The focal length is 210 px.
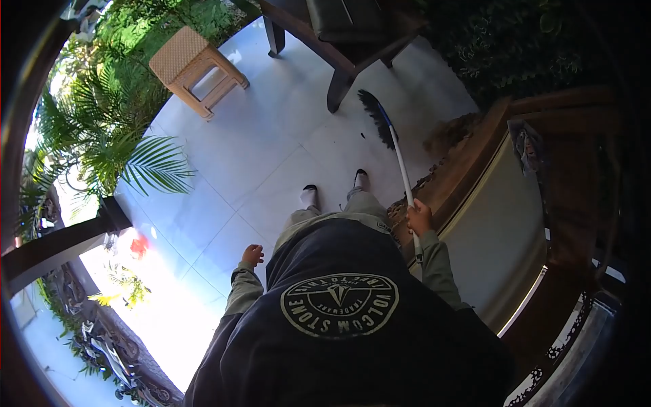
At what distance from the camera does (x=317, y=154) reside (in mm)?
1318

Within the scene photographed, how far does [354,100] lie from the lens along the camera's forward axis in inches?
46.89

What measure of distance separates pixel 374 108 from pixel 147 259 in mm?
2284

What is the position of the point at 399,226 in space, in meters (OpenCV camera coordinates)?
(0.377, 0.084, 0.895)

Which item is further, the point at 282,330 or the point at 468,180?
the point at 468,180

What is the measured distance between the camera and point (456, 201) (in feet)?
2.307

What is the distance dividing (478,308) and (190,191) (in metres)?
1.898

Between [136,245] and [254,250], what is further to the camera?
[136,245]

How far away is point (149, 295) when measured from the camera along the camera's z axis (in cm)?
160.4

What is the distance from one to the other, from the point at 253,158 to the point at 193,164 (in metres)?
0.459

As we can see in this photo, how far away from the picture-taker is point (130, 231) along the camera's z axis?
4.298 feet

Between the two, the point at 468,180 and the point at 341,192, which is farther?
the point at 341,192

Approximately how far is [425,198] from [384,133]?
60.9 cm

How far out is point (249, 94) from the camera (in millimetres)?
1222

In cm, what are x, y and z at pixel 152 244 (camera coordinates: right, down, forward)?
(-144.2, 31.9, 139.6)

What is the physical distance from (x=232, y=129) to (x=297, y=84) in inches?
21.27

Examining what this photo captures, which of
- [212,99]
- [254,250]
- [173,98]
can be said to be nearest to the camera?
[254,250]

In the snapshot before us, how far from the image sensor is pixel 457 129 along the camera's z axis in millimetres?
1057

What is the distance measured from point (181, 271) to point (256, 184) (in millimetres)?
1034

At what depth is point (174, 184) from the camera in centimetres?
118.7

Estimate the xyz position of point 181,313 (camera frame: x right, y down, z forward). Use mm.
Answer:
(-1415, 1099, 1636)

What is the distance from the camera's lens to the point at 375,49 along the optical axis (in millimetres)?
674

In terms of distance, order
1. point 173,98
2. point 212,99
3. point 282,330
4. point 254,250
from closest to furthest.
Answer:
point 282,330 → point 254,250 → point 212,99 → point 173,98
